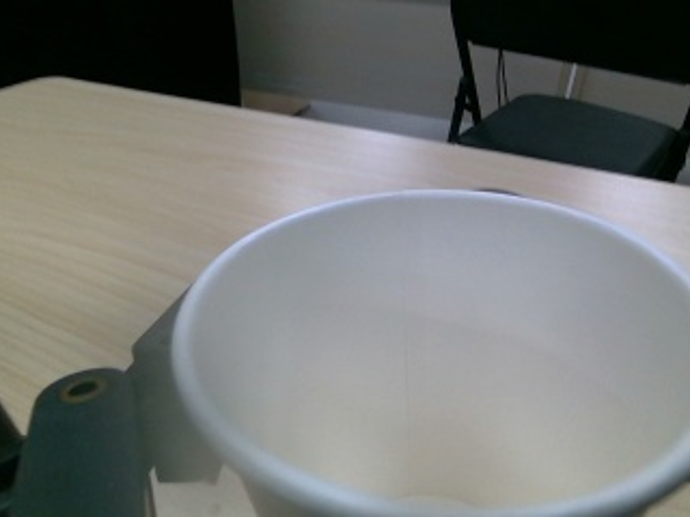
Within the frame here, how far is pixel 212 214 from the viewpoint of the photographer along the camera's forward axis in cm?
31.1

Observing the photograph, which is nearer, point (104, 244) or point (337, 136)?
point (104, 244)

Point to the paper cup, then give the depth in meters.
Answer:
(451, 356), 0.098 meters

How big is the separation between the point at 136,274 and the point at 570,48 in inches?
30.64

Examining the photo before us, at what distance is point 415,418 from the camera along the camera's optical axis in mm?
105

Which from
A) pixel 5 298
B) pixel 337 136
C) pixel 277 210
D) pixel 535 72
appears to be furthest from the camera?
pixel 535 72

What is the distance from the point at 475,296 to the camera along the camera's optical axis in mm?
92

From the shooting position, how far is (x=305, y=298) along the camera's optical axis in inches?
3.56

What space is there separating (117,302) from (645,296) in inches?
9.47

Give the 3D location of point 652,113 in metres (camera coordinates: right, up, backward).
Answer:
(0.834, 0.395, -1.207)

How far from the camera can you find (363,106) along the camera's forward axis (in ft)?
5.201

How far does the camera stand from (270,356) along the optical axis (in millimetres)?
85

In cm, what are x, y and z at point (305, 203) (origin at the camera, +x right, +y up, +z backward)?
(-2.6, 3.7, -31.9)

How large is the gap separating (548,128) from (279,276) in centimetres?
99.7

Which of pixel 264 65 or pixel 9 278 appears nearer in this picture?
pixel 9 278

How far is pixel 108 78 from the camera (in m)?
1.135

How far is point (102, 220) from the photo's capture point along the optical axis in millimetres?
309

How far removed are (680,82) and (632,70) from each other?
0.234 ft
